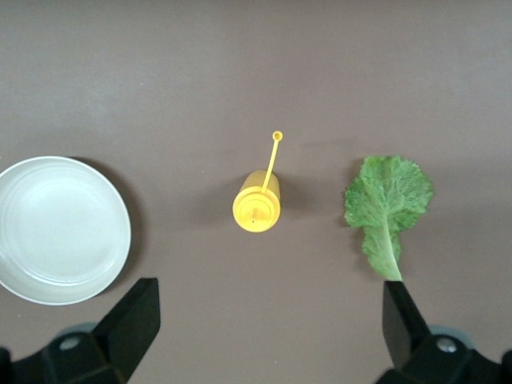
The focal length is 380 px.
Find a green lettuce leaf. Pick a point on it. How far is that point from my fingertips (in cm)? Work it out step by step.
Where the fingertips would meet: pixel (274, 289), depth ≈ 16.4 cm
Green lettuce leaf: pixel (390, 193), depth ≈ 51.5 cm
Ahead = object depth - fingertip depth = 51.5 - 16.4 = 35.1 cm
Right of the fingertips ≈ 13.3 cm
Down from the fingertips ≈ -0.2 cm
Distance = √(ahead² + right² + down²) = √(35.1² + 13.3² + (-0.2)²) = 37.5 cm
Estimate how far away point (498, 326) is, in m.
0.556
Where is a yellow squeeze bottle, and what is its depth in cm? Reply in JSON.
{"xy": [256, 203], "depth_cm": 37.4}
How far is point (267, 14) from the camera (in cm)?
50.8
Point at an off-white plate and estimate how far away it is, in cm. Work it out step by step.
Location: (54, 218)
Edges: (55, 156), (55, 304)
Size in the image = 304 - 156 = 148 px
Real size ≈ 19.7 cm
Distance from the camera = focal length × real size / size in the image = 380 × 19.7 / 148 = 50.6 cm
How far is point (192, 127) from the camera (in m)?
0.516
